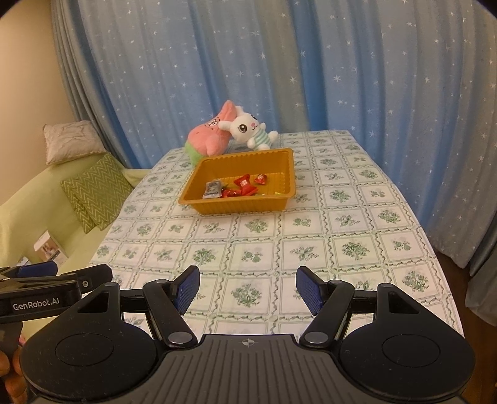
(1) What's the distance from my viewpoint to the orange tray?
Solution: 53.6 cm
(2) what depth is the grey packet at
Solution: 56.2 cm
(3) Check whether the width of the orange tray is under 40 cm. Write 1 for yes and 0 for no.
Solution: 1
